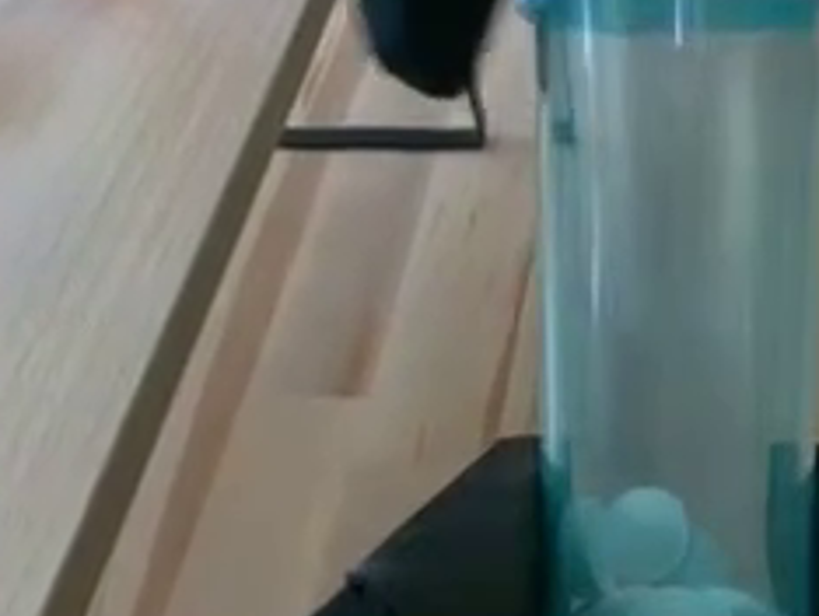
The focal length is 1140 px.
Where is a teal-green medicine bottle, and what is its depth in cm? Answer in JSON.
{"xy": [670, 327], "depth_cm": 9.0}
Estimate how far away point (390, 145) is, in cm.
45.3
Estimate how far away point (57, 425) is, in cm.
20.2
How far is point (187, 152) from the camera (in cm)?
24.5
